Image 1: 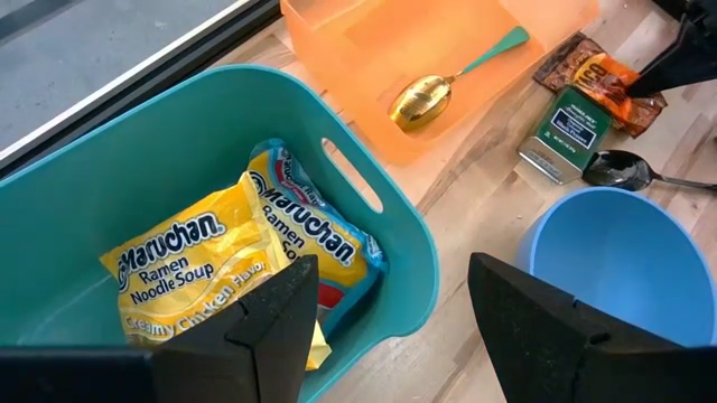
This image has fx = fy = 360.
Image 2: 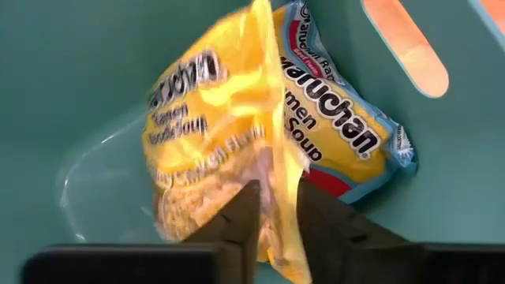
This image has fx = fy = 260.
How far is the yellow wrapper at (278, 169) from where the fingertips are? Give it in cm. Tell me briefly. The fingertips are 1.0 centimetres from the yellow wrapper at (278, 169).
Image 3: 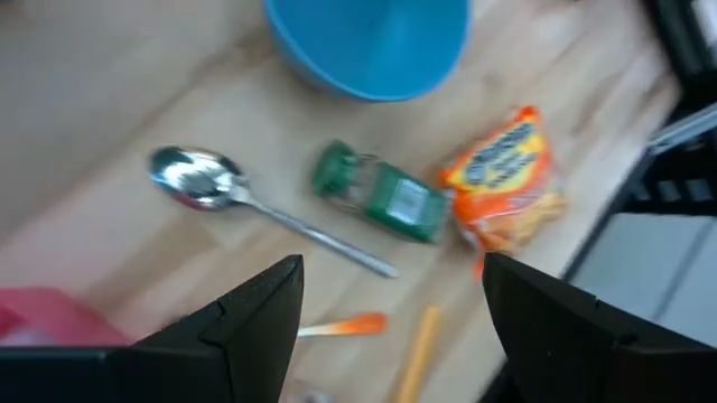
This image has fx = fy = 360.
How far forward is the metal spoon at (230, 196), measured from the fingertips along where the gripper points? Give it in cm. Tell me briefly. 14.2 centimetres along the approach axis.
